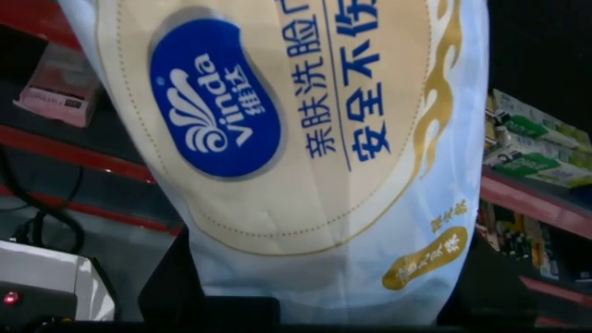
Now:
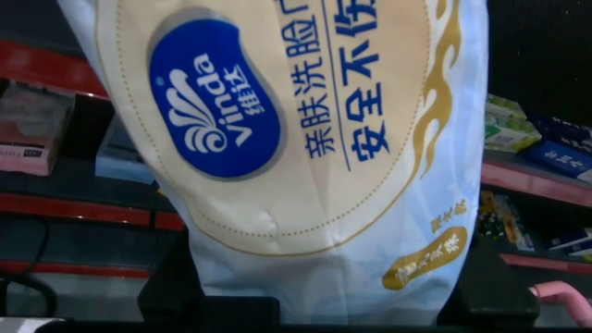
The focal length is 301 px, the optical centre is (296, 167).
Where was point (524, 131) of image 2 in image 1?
[588, 169]
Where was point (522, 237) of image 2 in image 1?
[548, 263]
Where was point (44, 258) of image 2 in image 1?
[77, 198]
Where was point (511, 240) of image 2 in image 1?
[536, 264]
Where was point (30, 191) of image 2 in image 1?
[68, 140]
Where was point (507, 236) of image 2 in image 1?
[532, 259]
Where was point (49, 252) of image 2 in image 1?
[81, 194]
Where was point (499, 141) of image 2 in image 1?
[554, 175]
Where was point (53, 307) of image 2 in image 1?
[80, 243]
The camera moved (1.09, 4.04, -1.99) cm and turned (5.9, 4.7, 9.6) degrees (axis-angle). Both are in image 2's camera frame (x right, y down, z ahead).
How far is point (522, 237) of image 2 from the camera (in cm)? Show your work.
In image 1: (548, 263)
Lens distortion: small
Without the rotation = (548, 263) rotated by (-5.9, -4.7, -9.6) degrees = (530, 250)
Disparity in y = 250 − 237 = 13 px
Pixels from centre = 250 − 167 = 83 px
Depth = (focal length × move down − pixels from centre × move ahead) / disparity = (301 × 4.04 − 83 × (-1.99)) / 13 = (1216.04 − (-165.17)) / 13 = 1381.21 / 13 = 106.2 cm
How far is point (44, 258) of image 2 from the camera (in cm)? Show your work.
In image 1: (77, 198)
Lens distortion: small
Without the rotation = (77, 198) rotated by (-5.9, -4.7, -9.6) degrees = (43, 275)
Disparity in y = 275 − 258 = 17 px
Pixels from centre = 275 − 167 = 108 px
Depth = (focal length × move down − pixels from centre × move ahead) / disparity = (301 × 4.04 − 108 × (-1.99)) / 17 = (1216.04 − (-214.92)) / 17 = 1430.96 / 17 = 84.2 cm
